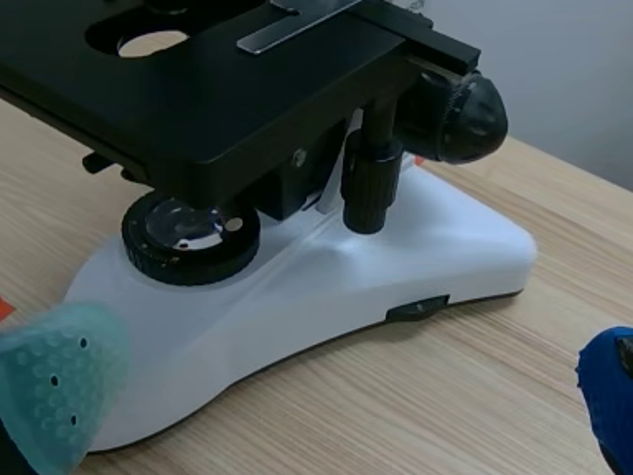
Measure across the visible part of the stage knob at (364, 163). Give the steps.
Real size ≈ 2.7 cm
Edge pixels: (343, 161), (398, 168)
Apparent size = sqrt((398 - 343)^2 + (168 - 161)^2) = 55 px
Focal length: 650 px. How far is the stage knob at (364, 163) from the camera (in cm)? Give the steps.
Distance = focal length * real size / apparent size = 650 * 2.7 / 55 = 31.9 cm
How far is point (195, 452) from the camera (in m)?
0.331
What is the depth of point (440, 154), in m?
0.337
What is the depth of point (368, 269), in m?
0.359
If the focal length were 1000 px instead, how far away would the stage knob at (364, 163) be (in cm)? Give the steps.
Distance = focal length * real size / apparent size = 1000 * 2.7 / 55 = 49.1 cm
